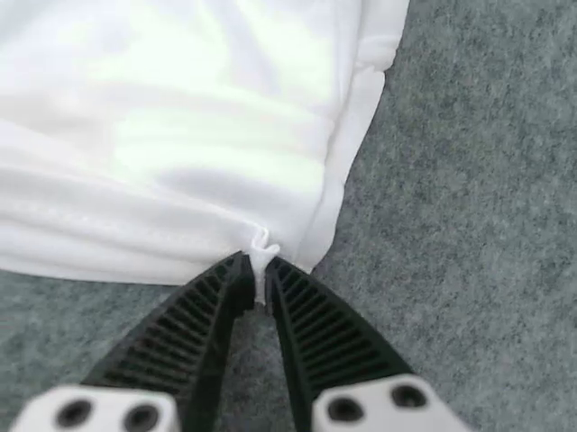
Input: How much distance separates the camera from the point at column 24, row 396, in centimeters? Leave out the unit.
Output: 11.3
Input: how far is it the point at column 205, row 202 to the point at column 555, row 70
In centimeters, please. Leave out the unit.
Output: 15.2
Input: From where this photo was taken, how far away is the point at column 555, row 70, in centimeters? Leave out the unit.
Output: 16.7
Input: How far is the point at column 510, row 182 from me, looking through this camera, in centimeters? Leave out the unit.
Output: 16.4
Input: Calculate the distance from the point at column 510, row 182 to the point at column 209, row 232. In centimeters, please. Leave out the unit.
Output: 12.2
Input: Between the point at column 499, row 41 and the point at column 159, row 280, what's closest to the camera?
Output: point at column 159, row 280
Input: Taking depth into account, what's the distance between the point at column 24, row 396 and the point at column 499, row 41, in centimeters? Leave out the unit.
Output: 19.7
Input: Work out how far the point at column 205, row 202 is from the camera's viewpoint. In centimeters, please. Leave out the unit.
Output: 12.1
